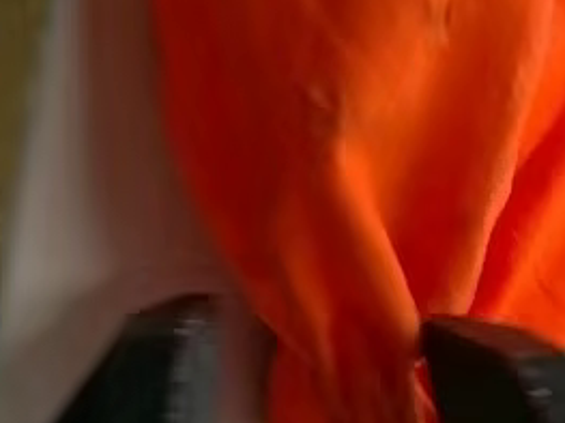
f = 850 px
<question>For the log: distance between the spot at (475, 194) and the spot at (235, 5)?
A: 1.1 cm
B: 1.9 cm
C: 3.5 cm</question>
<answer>C</answer>
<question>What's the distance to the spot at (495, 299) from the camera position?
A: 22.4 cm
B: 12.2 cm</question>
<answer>B</answer>
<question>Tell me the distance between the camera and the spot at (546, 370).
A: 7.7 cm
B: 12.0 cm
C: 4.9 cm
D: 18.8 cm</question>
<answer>A</answer>
